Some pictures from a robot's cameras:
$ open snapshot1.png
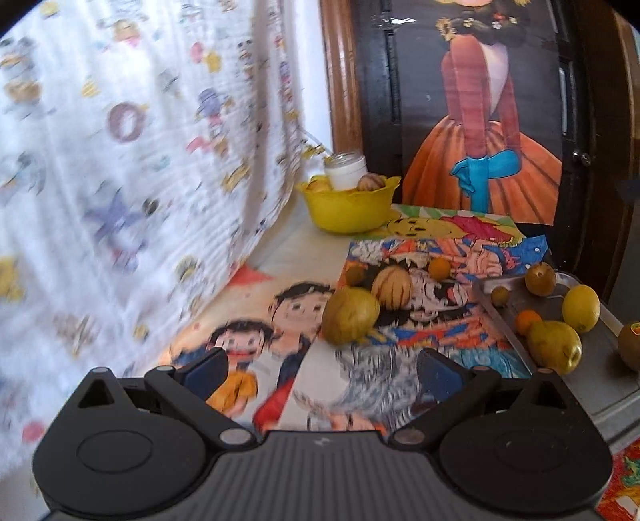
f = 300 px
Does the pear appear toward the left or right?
Right.
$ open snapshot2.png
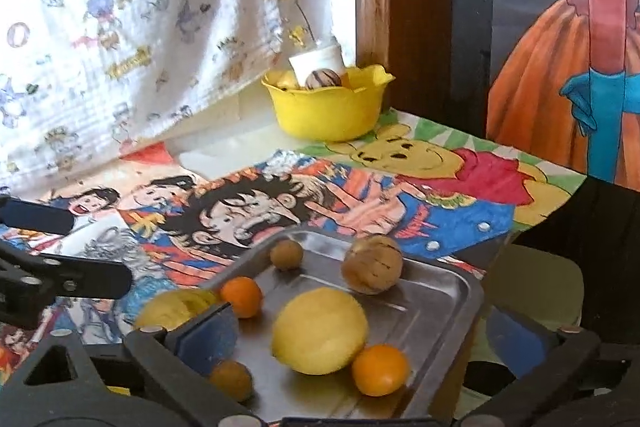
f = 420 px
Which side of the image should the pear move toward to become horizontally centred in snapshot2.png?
Right.
